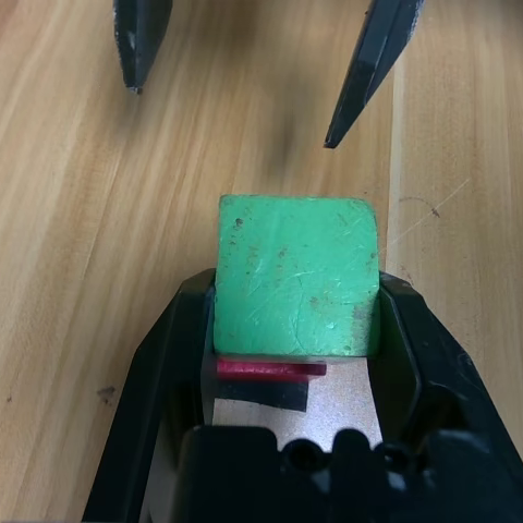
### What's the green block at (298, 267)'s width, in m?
around 0.040 meters

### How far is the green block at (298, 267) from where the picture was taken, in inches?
around 4.2 inches

